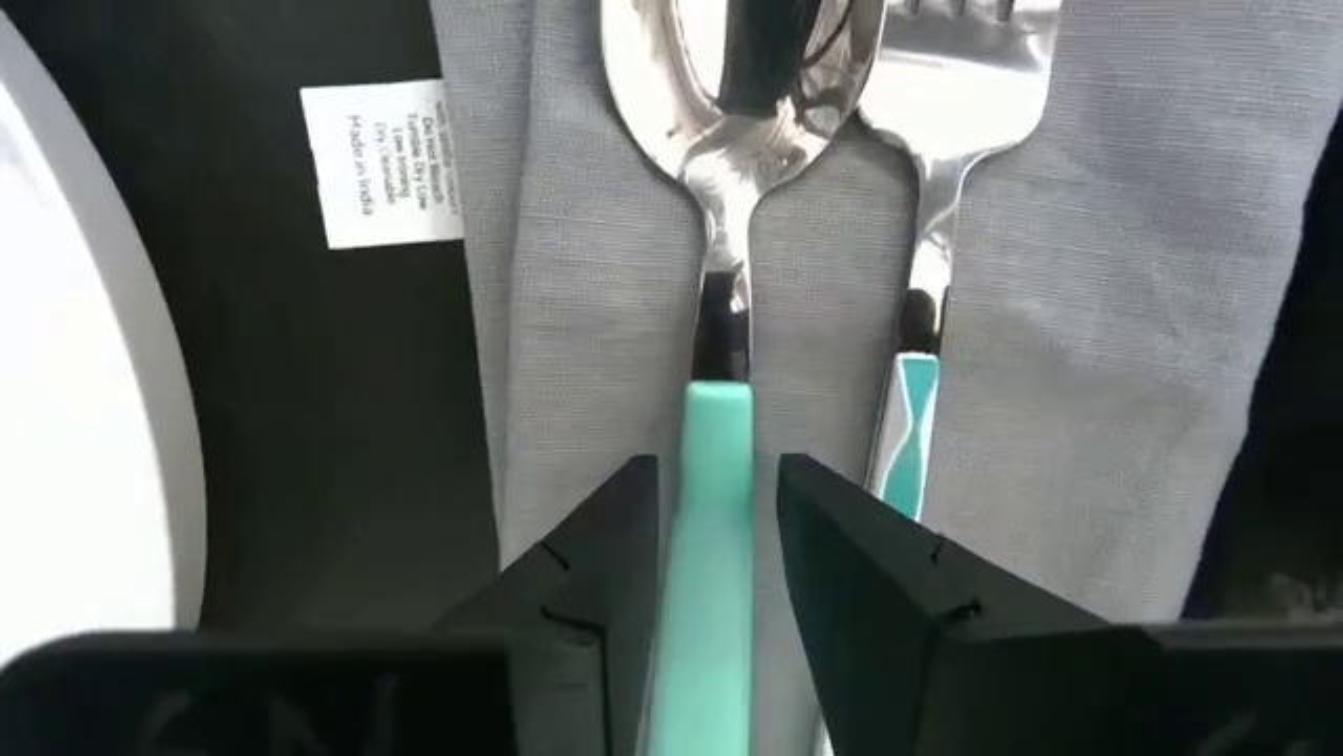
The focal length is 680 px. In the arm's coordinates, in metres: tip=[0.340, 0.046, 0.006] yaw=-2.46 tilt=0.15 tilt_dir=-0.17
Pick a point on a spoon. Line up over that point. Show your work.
Spoon: pixel (727, 127)
Going straight down, the gripper lands at: (736, 494)
Gap right in the image ~ -0.003 m
Gap up in the image ~ 0.055 m
Image right, in the arm's axes = (cos(yaw), sin(yaw)) = (cos(-2.46), sin(-2.46)) = (-0.777, -0.630)
Image up, in the arm's axes = (-sin(yaw), cos(yaw)) = (0.630, -0.777)
Move = gap right * image right + gap up * image up = -0.003 * (-0.777, -0.630) + 0.055 * (0.630, -0.777) = (0.037, -0.041) m
Target = tip + move = (0.340, 0.046) + (0.037, -0.041) = (0.377, 0.005) m
Length of the move = sqrt(0.037**2 + (-0.041)**2) = 0.055 m
Lined up before moving (within 0.02 m)? 0.055 >= 0.02, so no
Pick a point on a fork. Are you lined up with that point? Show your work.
Fork: pixel (945, 85)
Going straight down, the gripper lands at: (736, 494)
Gap right in the image ~ 0.029 m
Gap up in the image ~ 0.061 m
Image right, in the arm's axes = (cos(yaw), sin(yaw)) = (cos(-2.46), sin(-2.46)) = (-0.777, -0.630)
Image up, in the arm's axes = (-sin(yaw), cos(yaw)) = (0.630, -0.777)
Move = gap right * image right + gap up * image up = 0.029 * (-0.777, -0.630) + 0.061 * (0.630, -0.777) = (0.016, -0.066) m
Target = tip + move = (0.340, 0.046) + (0.016, -0.066) = (0.356, -0.020) m
Length of the move = sqrt(0.016**2 + (-0.066)**2) = 0.068 m
Lined up (within 0.02 m)? 0.068 >= 0.02, so no
